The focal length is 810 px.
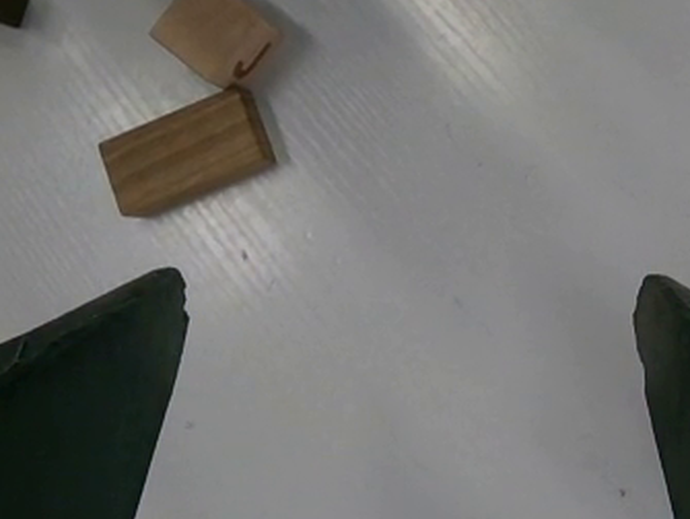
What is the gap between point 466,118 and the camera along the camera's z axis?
0.30 meters

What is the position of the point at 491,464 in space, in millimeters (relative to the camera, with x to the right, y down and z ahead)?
(54, 74, 297)

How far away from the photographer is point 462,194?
29.7 cm

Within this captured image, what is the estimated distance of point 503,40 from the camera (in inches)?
11.48

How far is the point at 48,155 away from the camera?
0.33 metres

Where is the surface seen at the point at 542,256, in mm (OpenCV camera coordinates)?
(72, -1, 291)

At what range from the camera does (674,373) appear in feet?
0.40

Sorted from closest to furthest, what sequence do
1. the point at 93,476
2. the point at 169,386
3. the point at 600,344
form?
the point at 93,476, the point at 169,386, the point at 600,344

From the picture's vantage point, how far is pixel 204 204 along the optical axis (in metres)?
0.32

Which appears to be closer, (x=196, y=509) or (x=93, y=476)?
(x=93, y=476)

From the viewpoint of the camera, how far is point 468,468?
29.9 cm

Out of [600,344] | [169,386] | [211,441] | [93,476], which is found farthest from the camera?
[211,441]

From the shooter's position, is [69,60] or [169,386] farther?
[69,60]

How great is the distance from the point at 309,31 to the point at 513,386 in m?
0.15

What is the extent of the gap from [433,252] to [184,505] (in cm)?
13.5

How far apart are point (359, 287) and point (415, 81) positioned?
0.08 meters

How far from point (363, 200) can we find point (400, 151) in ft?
0.08

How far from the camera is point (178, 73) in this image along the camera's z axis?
1.052ft

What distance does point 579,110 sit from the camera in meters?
0.29

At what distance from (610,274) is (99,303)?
0.20 meters

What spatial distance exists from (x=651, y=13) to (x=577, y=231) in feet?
0.28

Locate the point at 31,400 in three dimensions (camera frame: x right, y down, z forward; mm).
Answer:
(-37, 16, 102)
